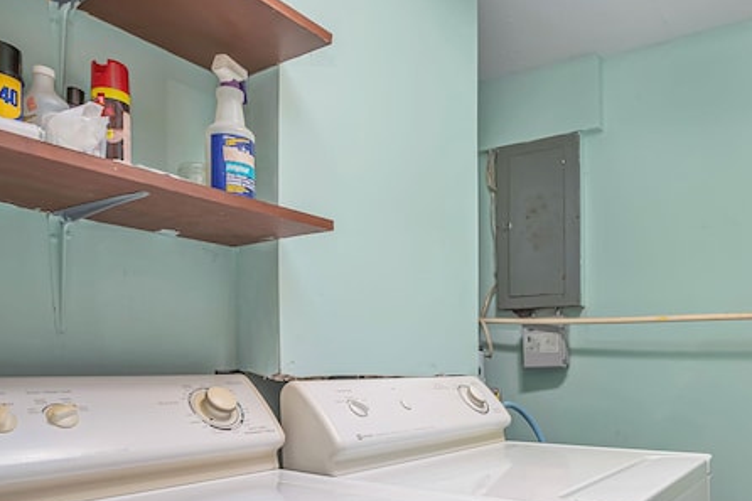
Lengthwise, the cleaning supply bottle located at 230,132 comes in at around 0.26 m.
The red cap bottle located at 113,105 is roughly 0.06 m across.
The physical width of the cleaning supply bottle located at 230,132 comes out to 0.09 m.
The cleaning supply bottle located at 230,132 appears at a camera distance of 1.35 m.
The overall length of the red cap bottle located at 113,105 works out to 0.17 m.
